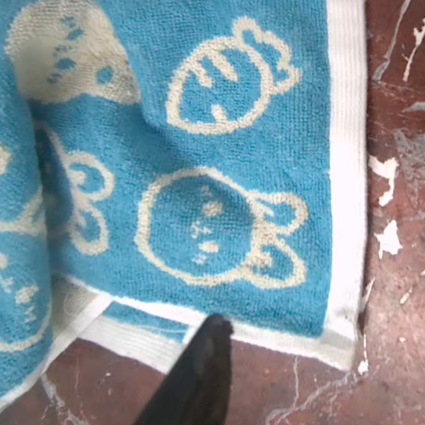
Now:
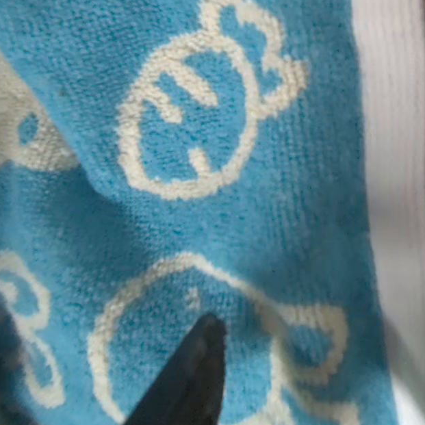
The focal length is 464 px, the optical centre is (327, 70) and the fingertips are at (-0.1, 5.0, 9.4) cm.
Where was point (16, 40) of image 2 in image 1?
[125, 21]
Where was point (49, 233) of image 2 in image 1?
[115, 138]
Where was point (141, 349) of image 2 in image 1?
[170, 214]
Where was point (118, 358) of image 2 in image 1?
[156, 217]
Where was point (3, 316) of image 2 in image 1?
[65, 196]
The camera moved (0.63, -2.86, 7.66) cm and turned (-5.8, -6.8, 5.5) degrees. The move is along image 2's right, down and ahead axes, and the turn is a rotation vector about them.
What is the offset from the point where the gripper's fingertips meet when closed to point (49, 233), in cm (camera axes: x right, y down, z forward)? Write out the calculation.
Same point in image 1: (115, 138)
Lens distortion: small
With the camera's turn undone = (115, 138) rotated by (5.8, 6.8, -5.5) degrees = (185, 105)
Shift in x = 185 - 49 = 136 px
Pixels from centre = 185 - 327 = -142 px
Depth = (focal length * move right - pixels from centre * move ahead) / shift = (464 * 0.63 - (-142) * 7.66) / 136 = (292.32 - (-1087.72)) / 136 = 1380.04 / 136 = 10.1 cm
Right of the camera ≈ -6.0 cm
Down from the camera ≈ 3.3 cm
From the fingertips = (right, down, depth) - fingertips = (-6.0, 3.3, 10.1) - (-0.1, 5.0, 9.4) = (-5.9, -1.7, 0.7) cm
Is that point where the fingertips would close? no
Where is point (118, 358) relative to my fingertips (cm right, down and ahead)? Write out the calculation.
Same point in image 1: (156, 217)
Lens distortion: small
With the camera's turn undone = (156, 217) rotated by (5.8, 6.8, -5.5) degrees = (231, 175)
Shift in y = 175 - 358 = -183 px
Pixels from centre = 175 - 70 = 105 px
Depth = (focal length * move down - pixels from centre * move ahead) / shift = (464 * (-2.86) - 105 * 7.66) / (-183) = (-1327.04 - 804.3) / (-183) = -2131.34 / (-183) = 11.6 cm
Right of the camera ≈ -5.2 cm
Down from the camera ≈ 6.7 cm
From the fingertips = (right, down, depth) - fingertips = (-5.2, 6.7, 11.6) - (-0.1, 5.0, 9.4) = (-5.1, 1.7, 2.2) cm
Is that point where the fingertips would close? no
